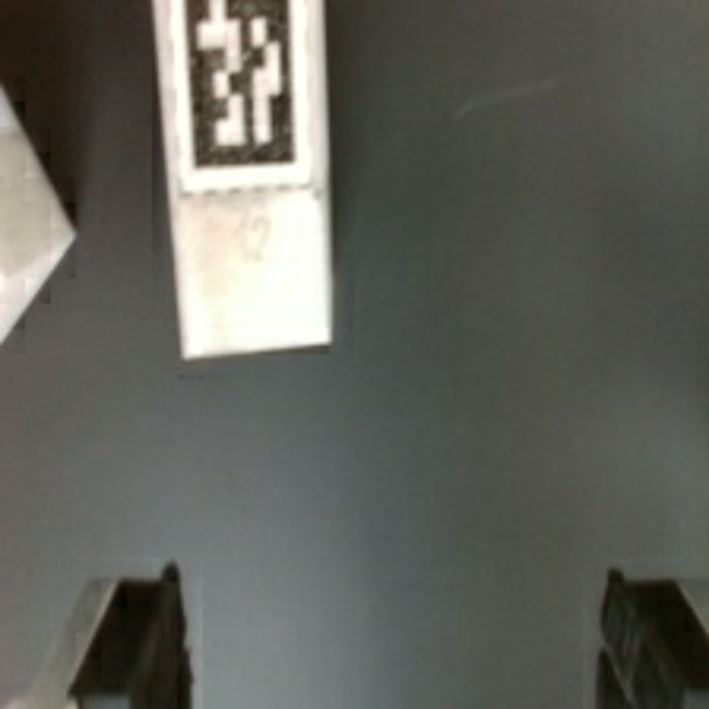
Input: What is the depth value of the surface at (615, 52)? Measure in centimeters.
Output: 12.5 centimeters
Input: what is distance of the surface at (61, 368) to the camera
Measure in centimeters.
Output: 13.1 centimeters
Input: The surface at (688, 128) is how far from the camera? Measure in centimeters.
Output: 12.9 centimeters
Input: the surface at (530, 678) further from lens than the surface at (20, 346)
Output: yes
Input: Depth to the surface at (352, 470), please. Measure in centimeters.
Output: 14.0 centimeters
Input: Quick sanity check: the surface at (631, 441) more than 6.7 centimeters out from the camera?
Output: yes
